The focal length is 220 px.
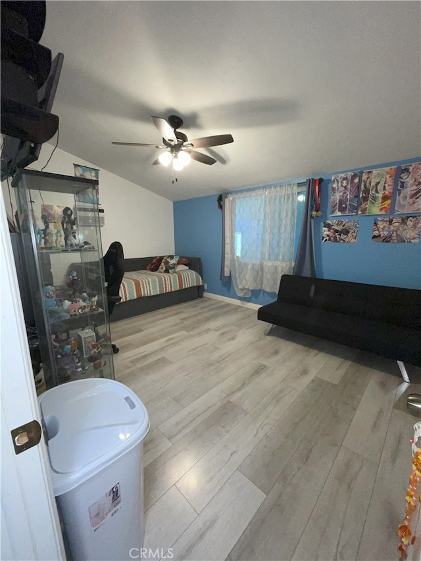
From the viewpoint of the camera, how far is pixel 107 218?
162 inches

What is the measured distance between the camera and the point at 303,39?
1.35 meters

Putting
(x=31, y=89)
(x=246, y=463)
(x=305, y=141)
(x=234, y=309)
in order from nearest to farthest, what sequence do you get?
1. (x=31, y=89)
2. (x=246, y=463)
3. (x=305, y=141)
4. (x=234, y=309)

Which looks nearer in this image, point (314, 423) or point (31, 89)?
point (31, 89)

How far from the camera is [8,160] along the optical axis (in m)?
1.37

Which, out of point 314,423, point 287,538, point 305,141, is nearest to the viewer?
point 287,538

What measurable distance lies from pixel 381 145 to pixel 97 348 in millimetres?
3395

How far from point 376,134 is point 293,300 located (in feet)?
6.57

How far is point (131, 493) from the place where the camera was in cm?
80

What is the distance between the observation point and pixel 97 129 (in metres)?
2.64

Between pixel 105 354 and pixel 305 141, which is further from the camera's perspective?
pixel 305 141

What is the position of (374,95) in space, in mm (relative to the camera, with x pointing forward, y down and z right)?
(1647, -1418, 1254)

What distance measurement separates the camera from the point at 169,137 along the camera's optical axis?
2117mm

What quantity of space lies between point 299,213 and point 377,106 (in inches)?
59.5

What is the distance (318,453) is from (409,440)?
670 mm

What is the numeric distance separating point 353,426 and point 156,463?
4.57 ft

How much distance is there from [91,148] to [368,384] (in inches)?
178

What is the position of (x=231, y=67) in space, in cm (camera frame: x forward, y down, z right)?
(159, -157, 16)

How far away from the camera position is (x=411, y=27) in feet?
4.00

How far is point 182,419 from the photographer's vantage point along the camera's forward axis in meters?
1.62

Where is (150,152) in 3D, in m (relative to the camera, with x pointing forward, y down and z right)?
(3.01, -1.79, -0.84)

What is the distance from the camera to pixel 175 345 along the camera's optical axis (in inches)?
105

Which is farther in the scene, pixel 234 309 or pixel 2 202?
pixel 234 309
